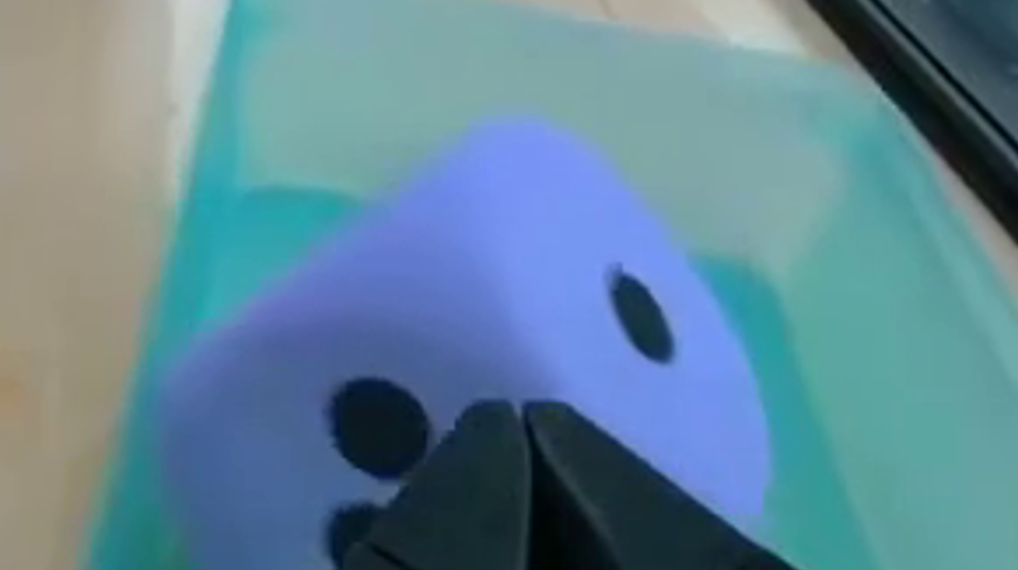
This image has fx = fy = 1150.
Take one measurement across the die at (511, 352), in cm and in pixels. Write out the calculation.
Real size ≈ 10.4 cm
Endpoints: (158, 423), (721, 310)
Size in pixels = √((721 - 158)² + (423 - 310)²) = 574 px
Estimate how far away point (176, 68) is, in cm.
38.9
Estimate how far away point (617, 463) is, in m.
0.09
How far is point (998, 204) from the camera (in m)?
0.42
